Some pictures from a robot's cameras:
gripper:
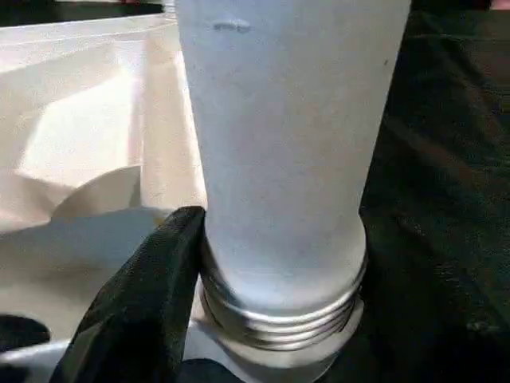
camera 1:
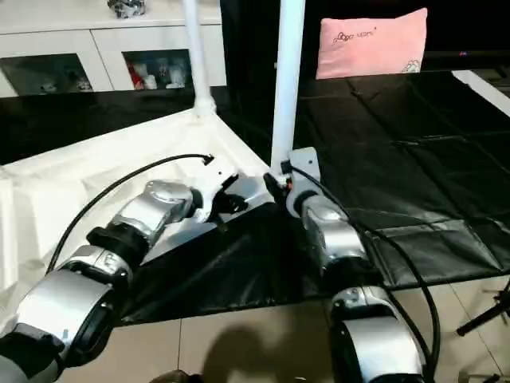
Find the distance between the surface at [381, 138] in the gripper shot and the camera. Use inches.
Around 9.8 in.
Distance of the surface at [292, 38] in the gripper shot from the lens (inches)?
Around 1.7 in.
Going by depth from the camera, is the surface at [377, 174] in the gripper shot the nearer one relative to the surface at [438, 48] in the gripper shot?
Yep.
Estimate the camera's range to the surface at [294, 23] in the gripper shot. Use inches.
Around 1.6 in.
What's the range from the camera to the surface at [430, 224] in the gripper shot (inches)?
Around 7.1 in.
